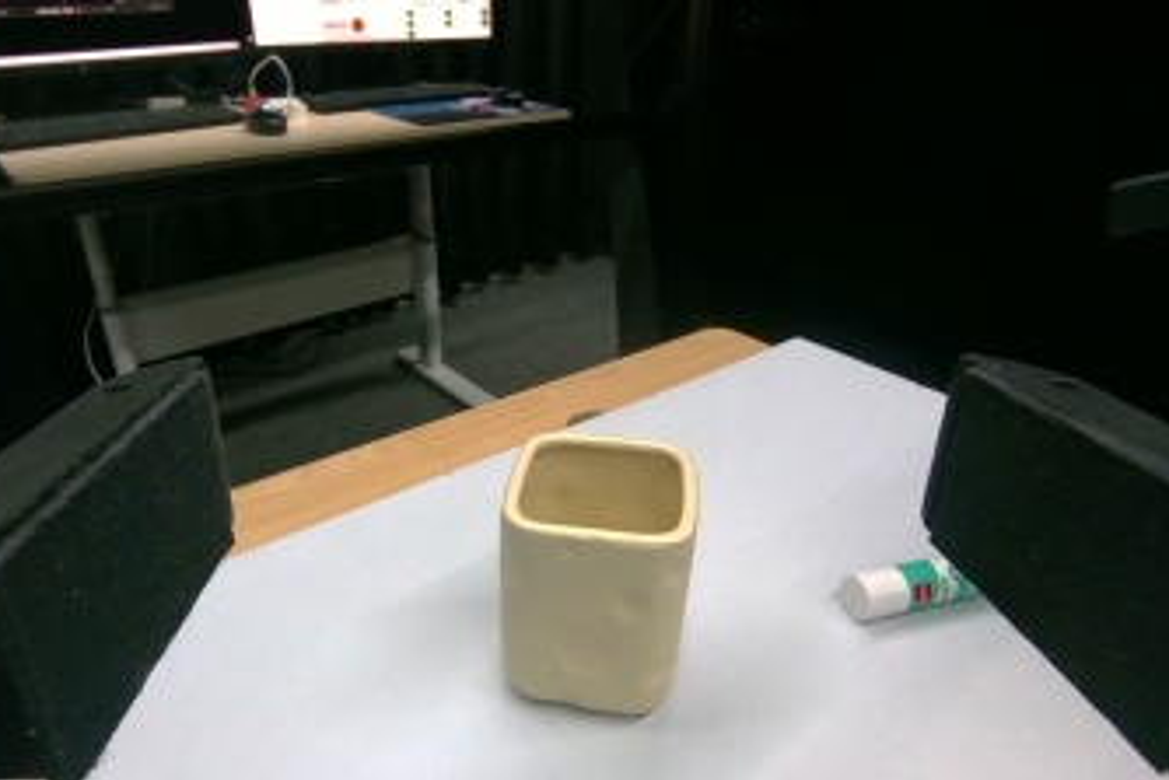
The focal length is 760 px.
> Suppose the cup at <589, 638> was accidentally set down in the glue stick at <908, 585>'s spot. To return it, should it go right or left in this view?
left
> When the cup at <589, 638> and the glue stick at <908, 585> are slid together sideways, which edge of the cup at <589, 638> makes contact, left or right?
right
